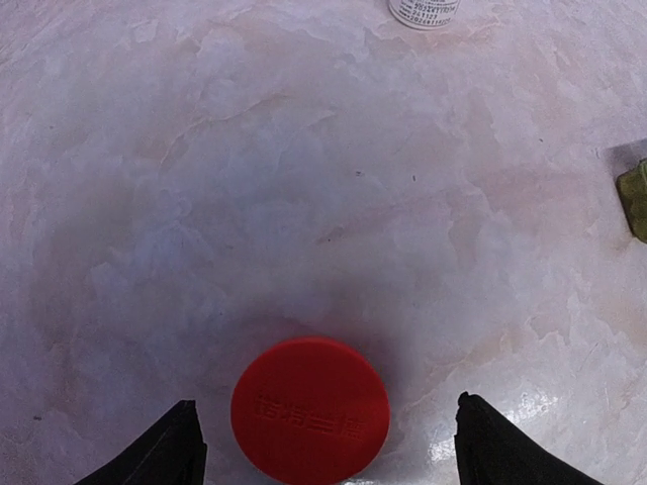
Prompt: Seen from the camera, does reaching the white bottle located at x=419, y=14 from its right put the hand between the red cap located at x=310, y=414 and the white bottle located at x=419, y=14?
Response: no

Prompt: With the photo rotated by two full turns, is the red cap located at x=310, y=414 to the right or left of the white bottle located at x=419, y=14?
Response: left

